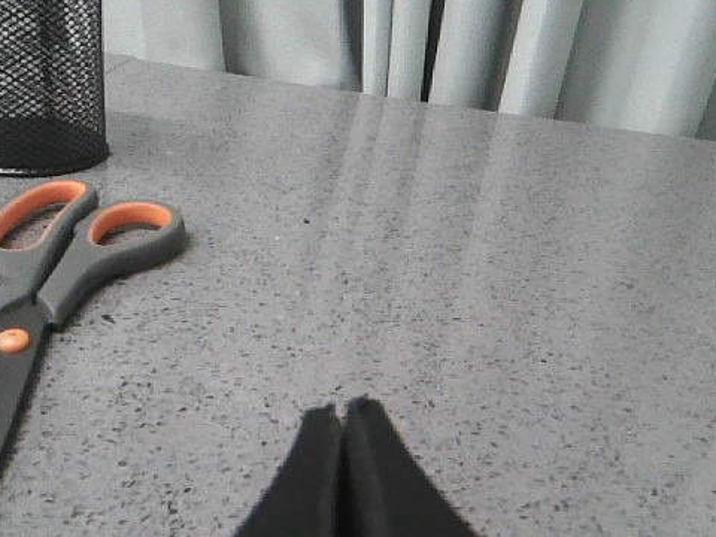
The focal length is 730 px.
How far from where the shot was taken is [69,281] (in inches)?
10.53

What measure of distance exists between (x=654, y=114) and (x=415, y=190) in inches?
11.27

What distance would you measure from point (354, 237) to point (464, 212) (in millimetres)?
75

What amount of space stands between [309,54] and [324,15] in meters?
0.037

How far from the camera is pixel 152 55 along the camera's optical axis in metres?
0.594

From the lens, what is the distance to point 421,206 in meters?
0.393

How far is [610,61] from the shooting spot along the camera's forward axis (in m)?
0.598

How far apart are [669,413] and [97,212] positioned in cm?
23.9

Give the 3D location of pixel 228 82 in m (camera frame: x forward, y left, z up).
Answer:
(0.558, 0.099, 0.142)

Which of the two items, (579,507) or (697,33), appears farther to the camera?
(697,33)

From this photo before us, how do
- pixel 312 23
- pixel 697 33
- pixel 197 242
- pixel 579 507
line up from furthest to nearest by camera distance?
1. pixel 312 23
2. pixel 697 33
3. pixel 197 242
4. pixel 579 507

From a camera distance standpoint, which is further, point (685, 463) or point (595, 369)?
point (595, 369)

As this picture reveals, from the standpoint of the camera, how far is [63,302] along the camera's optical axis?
0.257 metres

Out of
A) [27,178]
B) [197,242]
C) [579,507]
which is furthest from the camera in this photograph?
[27,178]

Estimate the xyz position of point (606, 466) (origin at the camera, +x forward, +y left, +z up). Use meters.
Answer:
(0.230, -0.077, -0.061)

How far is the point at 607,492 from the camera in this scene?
220 mm

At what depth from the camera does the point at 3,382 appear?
0.726 feet

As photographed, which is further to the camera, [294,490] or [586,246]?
[586,246]

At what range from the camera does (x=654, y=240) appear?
15.30 inches

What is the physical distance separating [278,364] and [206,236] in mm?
101

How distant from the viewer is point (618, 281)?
0.343m

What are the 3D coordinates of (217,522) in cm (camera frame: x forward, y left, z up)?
(19.2, 3.7, -6.6)
